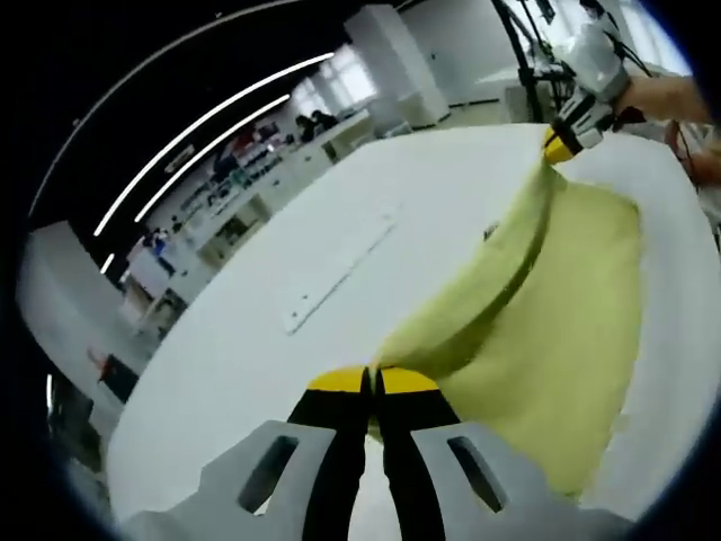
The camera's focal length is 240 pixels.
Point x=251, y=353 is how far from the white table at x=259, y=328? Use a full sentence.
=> distance from the white table at x=259, y=328 to point x=251, y=353 is roughly 5.0 cm
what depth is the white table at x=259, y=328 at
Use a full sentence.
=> The distance from the camera to the white table at x=259, y=328 comes out to 37.3 cm.
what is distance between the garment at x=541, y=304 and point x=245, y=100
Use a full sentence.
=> From the garment at x=541, y=304 to point x=245, y=100 it is 661.6 cm.
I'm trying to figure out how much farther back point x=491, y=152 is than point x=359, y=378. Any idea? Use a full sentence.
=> Relative to the camera, point x=491, y=152 is deeper than point x=359, y=378 by 33.2 cm.
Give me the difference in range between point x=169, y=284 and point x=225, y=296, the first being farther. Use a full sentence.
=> The range offset of point x=169, y=284 beyond point x=225, y=296 is 97.6 cm.
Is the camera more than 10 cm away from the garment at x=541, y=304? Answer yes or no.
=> yes
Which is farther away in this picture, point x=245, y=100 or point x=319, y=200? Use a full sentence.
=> In this photo, of point x=245, y=100 and point x=319, y=200, the more distant one is point x=245, y=100.
